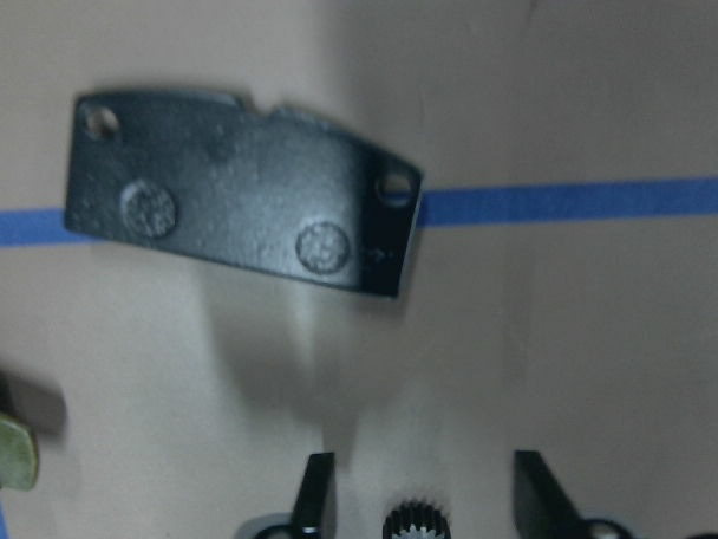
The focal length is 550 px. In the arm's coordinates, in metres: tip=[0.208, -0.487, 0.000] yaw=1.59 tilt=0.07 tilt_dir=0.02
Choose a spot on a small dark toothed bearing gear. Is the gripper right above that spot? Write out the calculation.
Small dark toothed bearing gear: pixel (416, 531)
Where the gripper would land: (421, 466)
Error right in the picture ~ -0.002 m
Error up in the picture ~ -0.016 m
Picture right, in the arm's axes = (cos(yaw), sin(yaw)) = (cos(1.59), sin(1.59)) = (-0.019, 1.000)
Picture up, in the arm's axes = (-sin(yaw), cos(yaw)) = (-1.000, -0.019)
Move = error right * picture right + error up * picture up = -0.002 * (-0.019, 1.000) + (-0.016) * (-1.000, -0.019) = (0.016, -0.002) m
New position = tip + move = (0.208, -0.487) + (0.016, -0.002) = (0.224, -0.489) m
Length of the move = sqrt(0.016**2 + (-0.002)**2) = 0.016 m
Lined up (within 0.02 m)? 0.016 < 0.02, so yes
